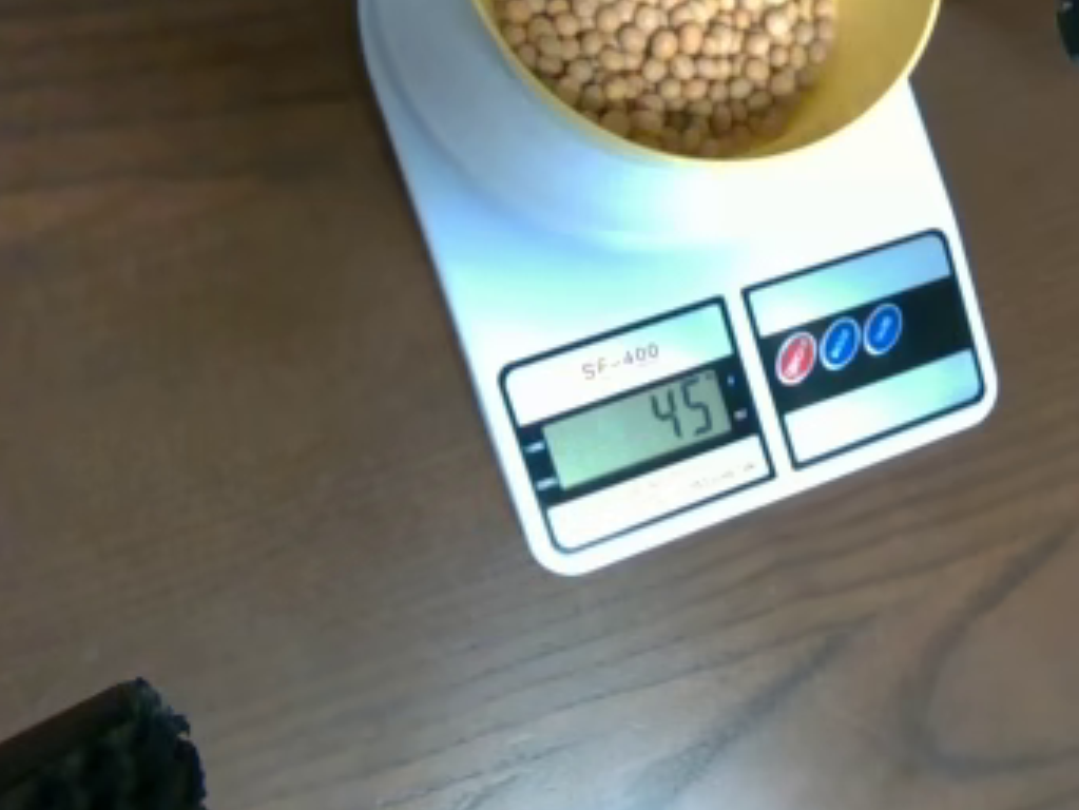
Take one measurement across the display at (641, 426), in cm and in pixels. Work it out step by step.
True span ≈ 5.0 cm
Endpoints: (556, 457), (723, 398)
Span in pixels = √((723 - 556)² + (457 - 398)²) = 177 px
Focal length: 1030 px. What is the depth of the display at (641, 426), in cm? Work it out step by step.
Depth = focal length · true span / span in pixels = 1030 · 5.0 / 177 = 29.1 cm
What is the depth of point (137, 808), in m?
0.089
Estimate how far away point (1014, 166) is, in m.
0.343
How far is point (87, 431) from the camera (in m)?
0.274
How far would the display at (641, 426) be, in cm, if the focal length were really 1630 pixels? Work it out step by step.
Depth = focal length · true span / span in pixels = 1630 · 5.0 / 177 = 46.0 cm
